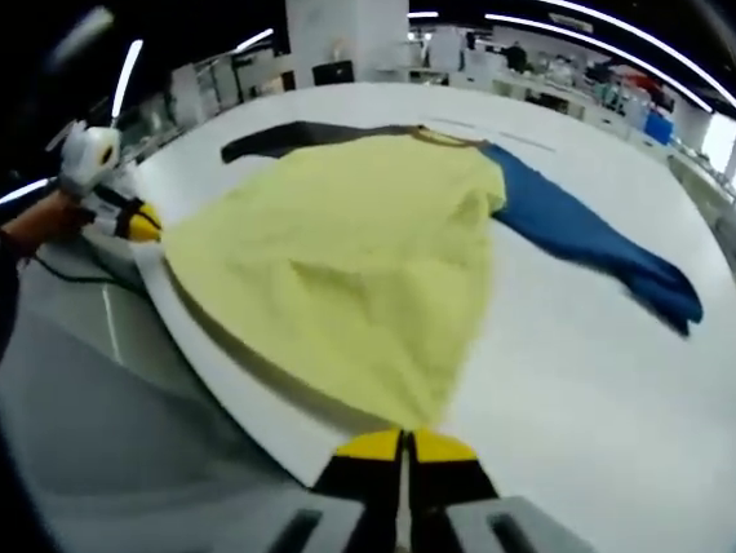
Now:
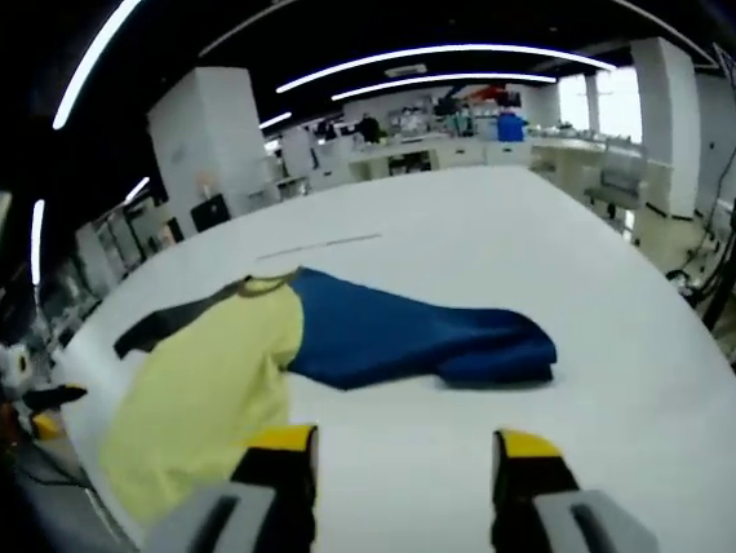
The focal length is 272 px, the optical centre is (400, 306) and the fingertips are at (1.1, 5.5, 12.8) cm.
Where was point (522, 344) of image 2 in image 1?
[681, 296]
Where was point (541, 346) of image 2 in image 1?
[693, 306]
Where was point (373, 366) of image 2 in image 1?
[584, 250]
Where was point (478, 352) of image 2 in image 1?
[655, 283]
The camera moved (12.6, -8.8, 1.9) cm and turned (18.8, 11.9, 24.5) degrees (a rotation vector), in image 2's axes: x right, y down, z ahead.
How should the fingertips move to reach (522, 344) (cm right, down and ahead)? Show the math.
Match in image 1: (681, 296)
Lens distortion: too large to triangulate
Depth ~ 20.6 cm
Right of the camera ~ 10.0 cm
Down from the camera ~ 3.1 cm
From the fingertips = (right, down, depth) - fingertips = (10.0, 3.1, 20.6) - (1.1, 5.5, 12.8) = (8.9, -2.4, 7.8) cm
Is that point where the fingertips would close? no
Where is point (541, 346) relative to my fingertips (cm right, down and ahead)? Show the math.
Match in image 1: (693, 306)
Lens distortion: too large to triangulate
Depth ~ 19.2 cm
Right of the camera ~ 11.1 cm
Down from the camera ~ 3.2 cm
From the fingertips = (right, down, depth) - fingertips = (11.1, 3.2, 19.2) - (1.1, 5.5, 12.8) = (10.0, -2.3, 6.4) cm
Is that point where the fingertips would close? no
